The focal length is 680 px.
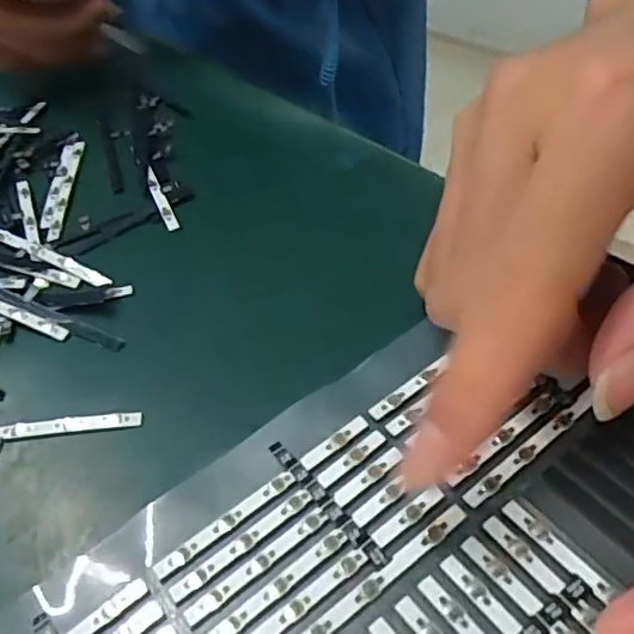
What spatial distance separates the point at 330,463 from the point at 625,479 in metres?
0.068

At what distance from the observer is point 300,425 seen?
17.2cm

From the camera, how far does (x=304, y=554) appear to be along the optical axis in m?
0.148

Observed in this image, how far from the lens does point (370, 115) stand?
51.4cm

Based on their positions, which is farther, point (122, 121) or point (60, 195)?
point (122, 121)

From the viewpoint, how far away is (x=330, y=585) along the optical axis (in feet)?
0.469

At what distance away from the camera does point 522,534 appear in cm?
14.8

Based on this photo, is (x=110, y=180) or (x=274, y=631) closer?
(x=274, y=631)

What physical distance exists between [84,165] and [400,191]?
126mm

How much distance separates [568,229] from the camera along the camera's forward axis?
0.435 ft

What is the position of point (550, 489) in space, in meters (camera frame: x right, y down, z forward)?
(0.054, 0.040, 0.155)

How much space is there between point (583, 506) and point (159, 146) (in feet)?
0.665

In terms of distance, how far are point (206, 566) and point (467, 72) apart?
5.210ft

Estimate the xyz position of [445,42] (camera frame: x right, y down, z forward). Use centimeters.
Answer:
(28.2, -60.2, 148.1)

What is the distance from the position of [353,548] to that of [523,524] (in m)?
0.038

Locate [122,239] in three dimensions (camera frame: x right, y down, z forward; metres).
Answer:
(-0.067, -0.027, 0.233)

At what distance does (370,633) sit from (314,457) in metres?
0.043

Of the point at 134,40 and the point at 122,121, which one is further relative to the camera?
the point at 134,40

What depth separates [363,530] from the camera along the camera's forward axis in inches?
5.93

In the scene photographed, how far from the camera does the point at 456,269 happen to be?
0.515 ft

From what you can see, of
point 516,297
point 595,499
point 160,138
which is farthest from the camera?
point 160,138

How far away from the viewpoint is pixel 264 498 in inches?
6.28

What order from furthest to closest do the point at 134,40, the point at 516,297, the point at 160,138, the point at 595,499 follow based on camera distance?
the point at 134,40 > the point at 160,138 > the point at 595,499 > the point at 516,297
